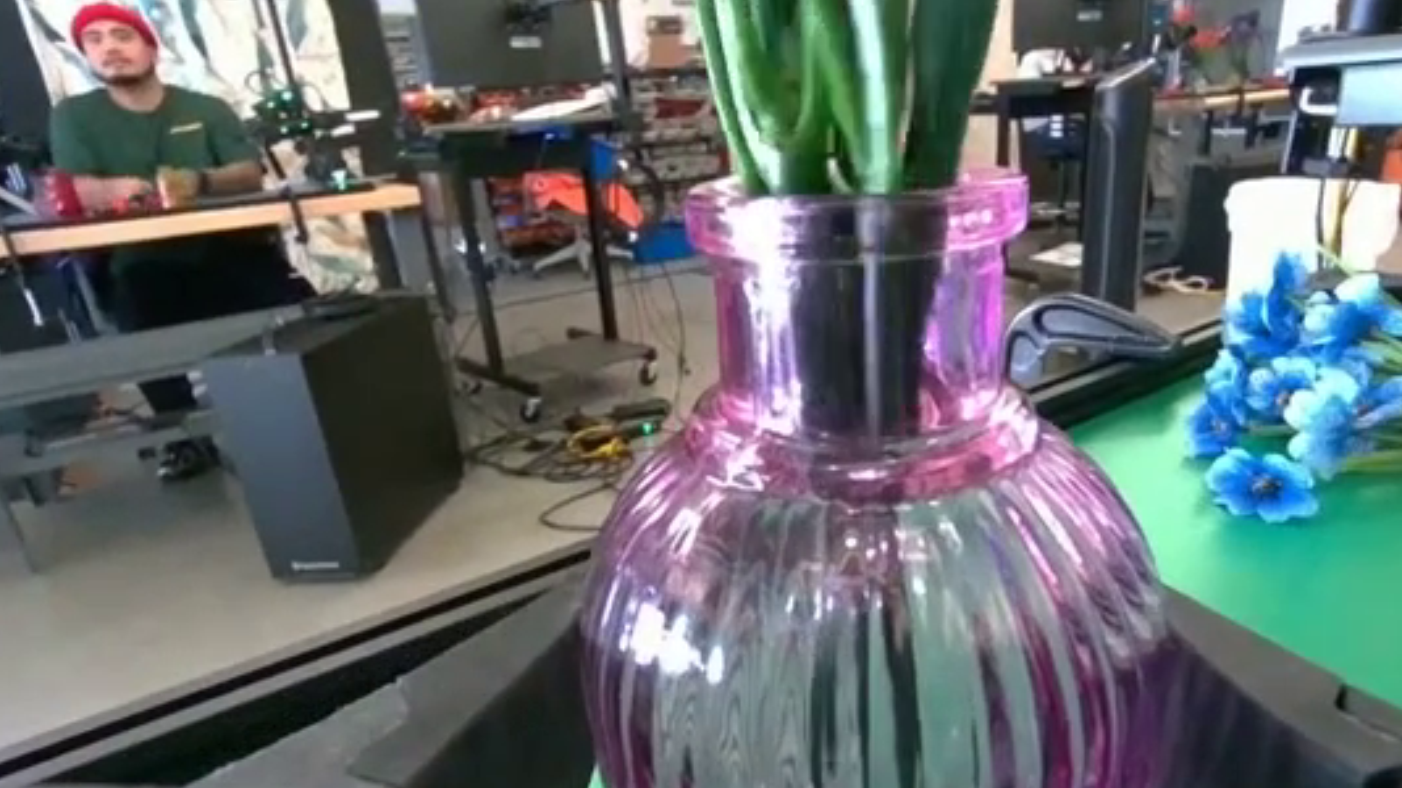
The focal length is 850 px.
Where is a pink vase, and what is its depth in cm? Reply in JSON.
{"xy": [878, 629], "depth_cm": 7.1}
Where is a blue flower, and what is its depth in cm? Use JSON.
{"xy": [1264, 484], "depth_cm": 27.8}
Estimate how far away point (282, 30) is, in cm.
375.5
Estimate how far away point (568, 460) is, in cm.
263.6
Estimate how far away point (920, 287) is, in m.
0.072
